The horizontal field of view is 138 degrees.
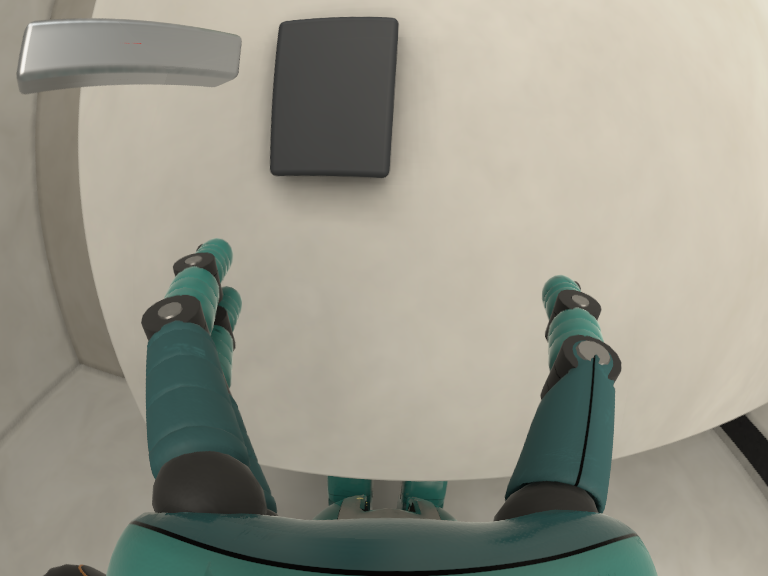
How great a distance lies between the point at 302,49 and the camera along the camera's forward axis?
0.200 metres

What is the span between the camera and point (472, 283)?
304 millimetres

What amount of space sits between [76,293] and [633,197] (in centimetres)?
209.8

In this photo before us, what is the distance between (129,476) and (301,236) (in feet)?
4.350

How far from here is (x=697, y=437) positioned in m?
1.016

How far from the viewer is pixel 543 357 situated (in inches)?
13.22

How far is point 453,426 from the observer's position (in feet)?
1.238

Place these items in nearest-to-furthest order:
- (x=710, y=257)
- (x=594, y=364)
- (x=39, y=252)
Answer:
(x=594, y=364), (x=710, y=257), (x=39, y=252)

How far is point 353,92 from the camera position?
0.214 metres

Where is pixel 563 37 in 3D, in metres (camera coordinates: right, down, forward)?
(0.172, -0.240, 0.205)

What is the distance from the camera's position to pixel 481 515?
2.910 feet

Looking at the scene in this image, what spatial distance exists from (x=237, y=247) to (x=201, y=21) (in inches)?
9.75

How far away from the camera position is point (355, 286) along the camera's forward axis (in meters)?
0.308

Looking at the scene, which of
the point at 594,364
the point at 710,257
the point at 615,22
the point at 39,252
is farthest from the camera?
the point at 39,252

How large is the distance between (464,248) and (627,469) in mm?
1483

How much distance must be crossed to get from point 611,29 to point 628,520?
4.809ft

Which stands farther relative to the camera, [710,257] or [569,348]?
[710,257]

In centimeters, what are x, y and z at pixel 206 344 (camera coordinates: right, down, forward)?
(-4.1, 1.3, 6.5)

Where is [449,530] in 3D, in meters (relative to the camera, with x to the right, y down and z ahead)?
(0.008, 0.030, 0.031)

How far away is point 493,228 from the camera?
0.282 meters

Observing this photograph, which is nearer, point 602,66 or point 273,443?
point 602,66

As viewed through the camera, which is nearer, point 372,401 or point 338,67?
point 338,67

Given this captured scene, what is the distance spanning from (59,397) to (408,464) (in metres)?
1.963
